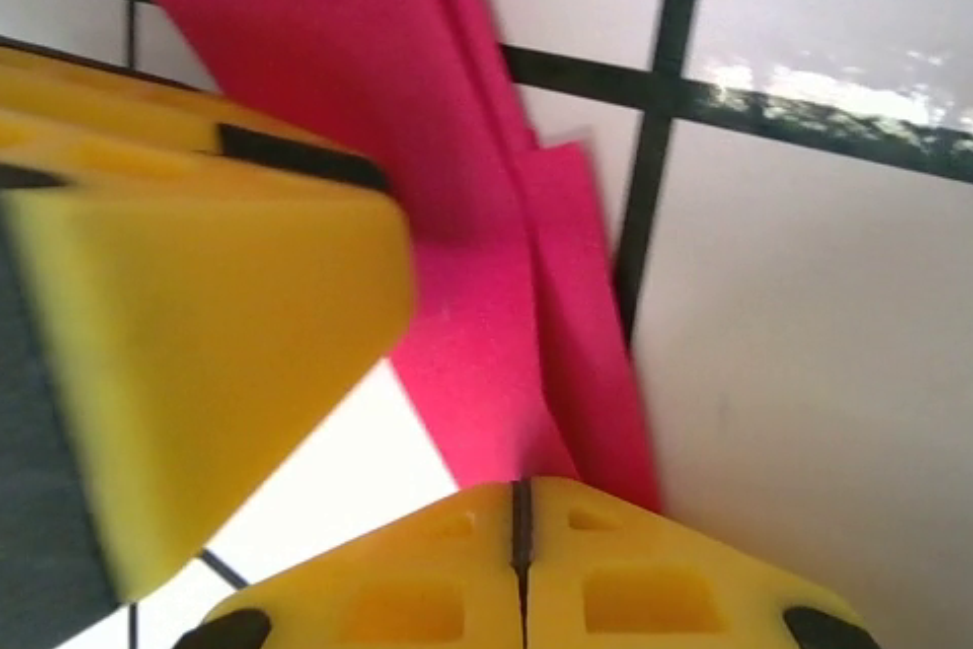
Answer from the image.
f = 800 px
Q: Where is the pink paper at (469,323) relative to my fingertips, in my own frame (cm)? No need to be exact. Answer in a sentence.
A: In the end effector's own frame, reaching the pink paper at (469,323) takes a move of 1 centimeter to the left, 2 centimeters up and 1 centimeter forward.
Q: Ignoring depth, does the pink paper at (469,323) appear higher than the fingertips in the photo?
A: Yes.
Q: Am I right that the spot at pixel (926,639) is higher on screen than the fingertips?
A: No.
